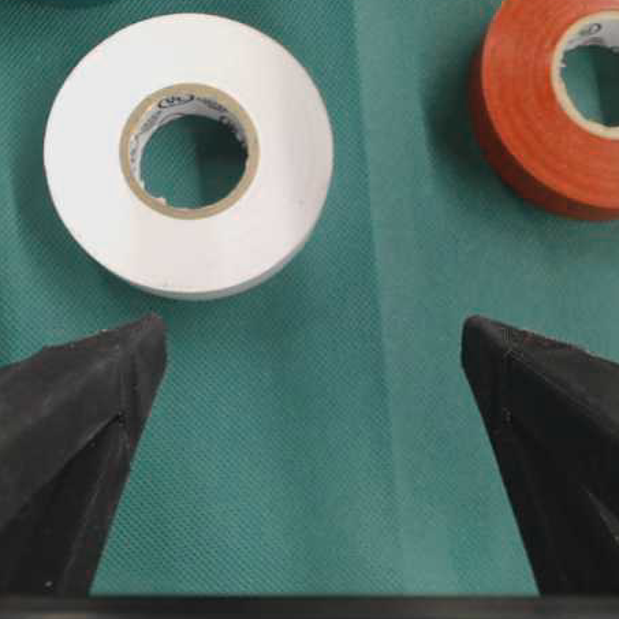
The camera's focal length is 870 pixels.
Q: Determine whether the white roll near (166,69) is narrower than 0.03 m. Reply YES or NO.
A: NO.
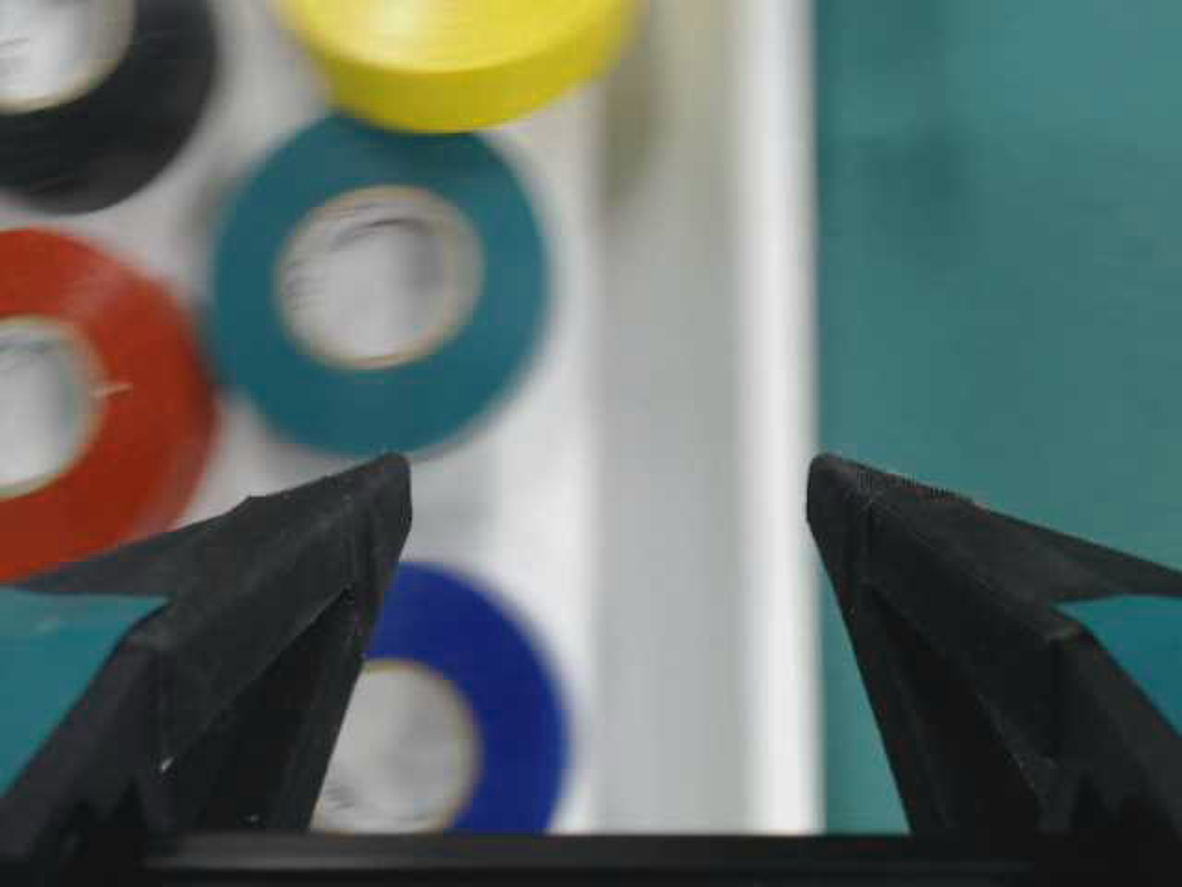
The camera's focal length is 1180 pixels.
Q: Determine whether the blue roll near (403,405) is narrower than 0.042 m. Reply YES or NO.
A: NO.
